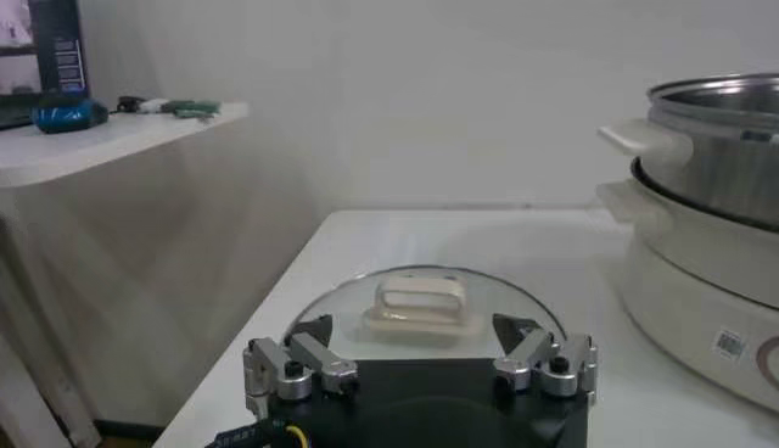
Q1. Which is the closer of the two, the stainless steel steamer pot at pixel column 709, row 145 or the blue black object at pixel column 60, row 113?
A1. the stainless steel steamer pot

